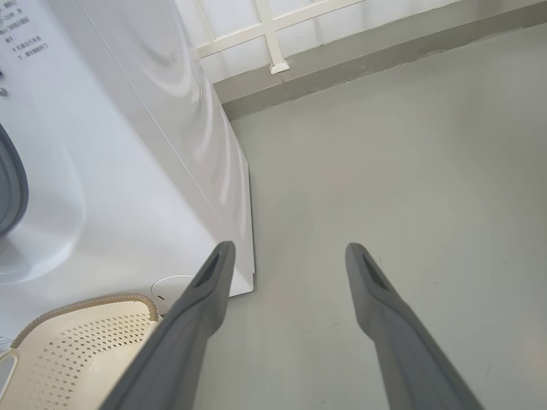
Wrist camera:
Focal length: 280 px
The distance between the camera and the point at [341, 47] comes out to 98.7 centimetres.
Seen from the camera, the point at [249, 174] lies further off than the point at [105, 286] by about 33.1 centimetres.
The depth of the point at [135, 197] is 32.6 centimetres.
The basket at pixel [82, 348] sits 50.3 centimetres from the camera.
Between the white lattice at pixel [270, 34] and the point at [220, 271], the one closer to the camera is the point at [220, 271].
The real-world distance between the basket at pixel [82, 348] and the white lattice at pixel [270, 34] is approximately 98.3 centimetres.
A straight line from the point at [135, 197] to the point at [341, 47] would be 95.8 centimetres long.
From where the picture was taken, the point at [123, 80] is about 27.4 centimetres away.
